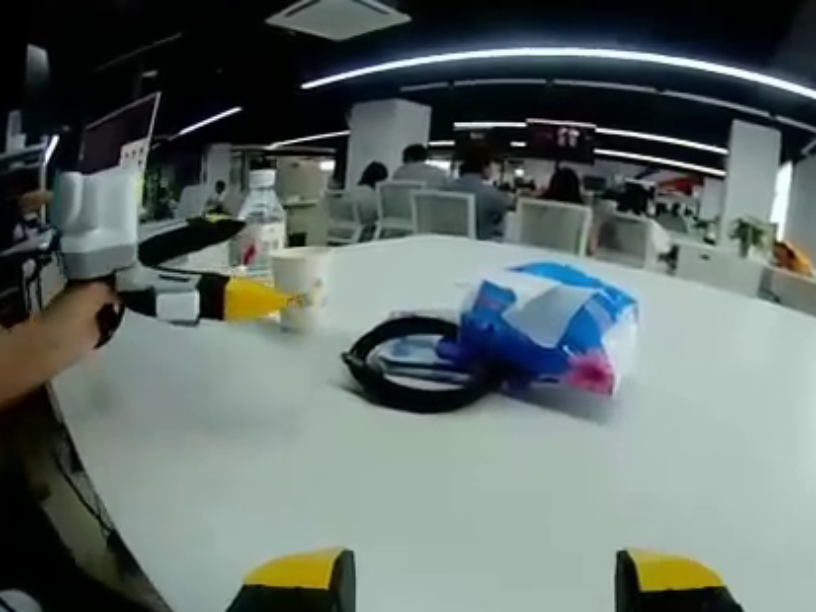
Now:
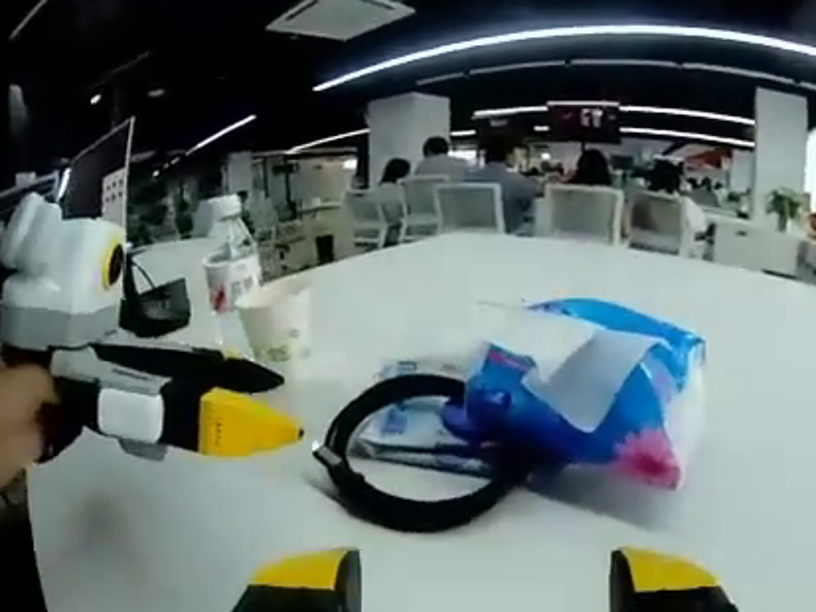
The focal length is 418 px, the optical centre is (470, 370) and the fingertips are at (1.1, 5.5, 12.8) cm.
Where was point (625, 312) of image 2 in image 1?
[578, 275]
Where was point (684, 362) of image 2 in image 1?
[618, 307]
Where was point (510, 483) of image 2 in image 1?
[490, 389]
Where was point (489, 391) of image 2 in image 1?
[477, 322]
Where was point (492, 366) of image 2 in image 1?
[480, 307]
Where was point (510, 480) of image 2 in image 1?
[490, 387]
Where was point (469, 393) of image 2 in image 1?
[462, 325]
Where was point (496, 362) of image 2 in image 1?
[483, 304]
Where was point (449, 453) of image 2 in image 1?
[443, 369]
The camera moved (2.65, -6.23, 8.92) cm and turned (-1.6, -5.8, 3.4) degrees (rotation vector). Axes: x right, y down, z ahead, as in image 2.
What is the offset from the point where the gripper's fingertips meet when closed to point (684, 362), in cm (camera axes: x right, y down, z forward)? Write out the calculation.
In image 1: (618, 307)
Lens distortion: too large to triangulate
Depth ≈ 21.1 cm
Right of the camera ≈ 11.9 cm
Down from the camera ≈ -0.5 cm
Offset = (right, down, depth) − fingertips = (11.9, -0.5, 21.1) − (1.1, 5.5, 12.8) = (10.8, -6.0, 8.3) cm
Would the fingertips close on that exact spot? no
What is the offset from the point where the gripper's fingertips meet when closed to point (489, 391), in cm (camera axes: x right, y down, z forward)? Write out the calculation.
In image 1: (477, 322)
Lens distortion: small
With the camera's turn undone = (477, 322) rotated by (1.6, 5.8, -3.4) degrees = (516, 308)
Parallax in y = 308 − 391 = -83 px
Pixels from centre = 308 − 370 = -62 px
Depth = (focal length × move down − pixels from centre × move ahead) / parallax = (418 × (-6.23) − (-62) × 8.92) / (-83) = (-2604.14 − (-553.04)) / (-83) = -2051.1 / (-83) = 24.7 cm
Right of the camera = (x − centre x) × depth / focal length = (489 − 470) × 24.7 / 418 = 1.1 cm
Down from the camera = (y − centre y) × depth / focal length = (391 − 370) × 24.7 / 418 = 1.2 cm
Offset = (right, down, depth) − fingertips = (1.1, 1.2, 24.7) − (1.1, 5.5, 12.8) = (0.0, -4.3, 11.9) cm
Would the fingertips close on that exact spot? no
